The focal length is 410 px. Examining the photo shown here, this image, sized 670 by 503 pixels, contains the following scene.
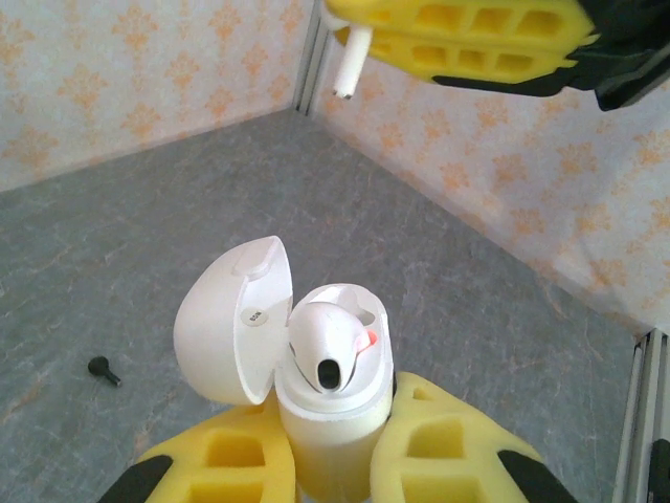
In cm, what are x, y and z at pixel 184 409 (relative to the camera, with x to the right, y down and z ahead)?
(-12.8, 13.8, 36.0)

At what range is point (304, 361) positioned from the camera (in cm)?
6.6

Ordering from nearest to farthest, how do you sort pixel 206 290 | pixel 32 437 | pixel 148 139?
pixel 206 290 < pixel 32 437 < pixel 148 139

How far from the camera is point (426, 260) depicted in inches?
23.38

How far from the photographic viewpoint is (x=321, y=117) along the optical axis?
2.761 feet

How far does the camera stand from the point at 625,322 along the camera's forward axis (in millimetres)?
654

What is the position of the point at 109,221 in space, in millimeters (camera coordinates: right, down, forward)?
(-261, -37, 484)

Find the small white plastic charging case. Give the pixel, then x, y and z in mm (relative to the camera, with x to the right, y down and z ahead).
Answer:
(333,424), at (1, 27, 64)

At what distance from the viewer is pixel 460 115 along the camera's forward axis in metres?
0.675

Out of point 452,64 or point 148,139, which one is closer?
point 452,64

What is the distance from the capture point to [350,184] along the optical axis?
675 mm

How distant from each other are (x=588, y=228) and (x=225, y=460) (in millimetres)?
700

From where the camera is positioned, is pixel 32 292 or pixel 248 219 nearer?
pixel 32 292

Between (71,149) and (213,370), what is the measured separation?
576mm

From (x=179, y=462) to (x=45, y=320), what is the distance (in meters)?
0.403

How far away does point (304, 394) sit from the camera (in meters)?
0.065

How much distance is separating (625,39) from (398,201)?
1.895ft

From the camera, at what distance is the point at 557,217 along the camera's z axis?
2.134 feet
